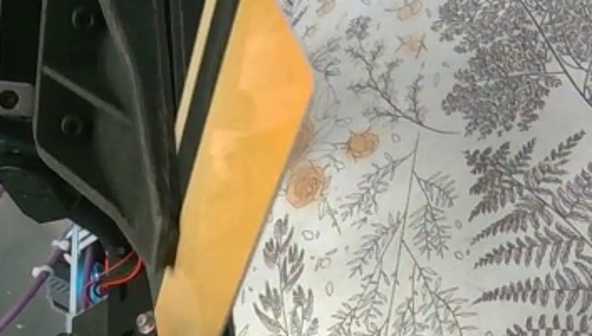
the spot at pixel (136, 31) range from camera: 16.5 centimeters
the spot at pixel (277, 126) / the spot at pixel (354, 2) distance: 40.6 centimeters
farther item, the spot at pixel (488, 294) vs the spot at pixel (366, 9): the spot at pixel (366, 9)
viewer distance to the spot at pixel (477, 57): 41.3 centimeters
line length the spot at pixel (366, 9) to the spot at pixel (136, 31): 33.8 centimeters
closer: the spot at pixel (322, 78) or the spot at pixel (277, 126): the spot at pixel (277, 126)
